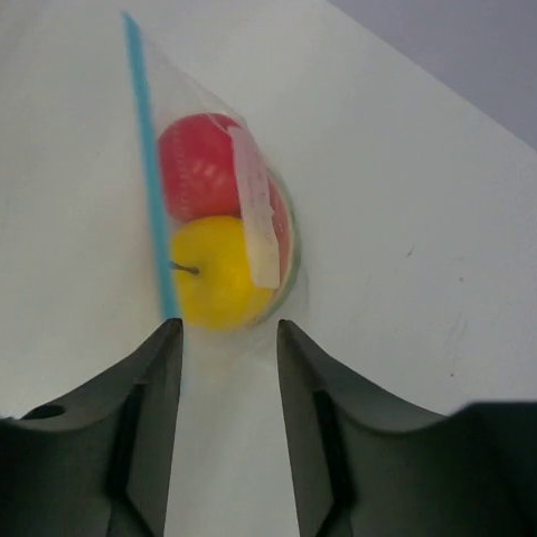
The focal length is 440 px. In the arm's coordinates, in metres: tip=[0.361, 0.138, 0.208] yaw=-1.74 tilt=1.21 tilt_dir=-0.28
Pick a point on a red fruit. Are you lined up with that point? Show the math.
Red fruit: pixel (196, 144)
Going straight down, the gripper lands at: (163, 380)
Error right in the picture ≈ 0.006 m
Error up in the picture ≈ 0.148 m
Picture right, in the arm's axes = (cos(yaw), sin(yaw)) = (cos(-1.74), sin(-1.74)) = (-0.168, -0.986)
Picture up, in the arm's axes = (-sin(yaw), cos(yaw)) = (0.986, -0.168)
Move = error right × picture right + error up × picture up = 0.006 × (-0.168, -0.986) + 0.148 × (0.986, -0.168) = (0.145, -0.031) m
Target = tip + move = (0.361, 0.138) + (0.145, -0.031) = (0.506, 0.107) m
Distance to move = √(0.145² + (-0.031)²) = 0.148 m
Lined up (within 0.02 m)? 0.148 ≥ 0.02, so no
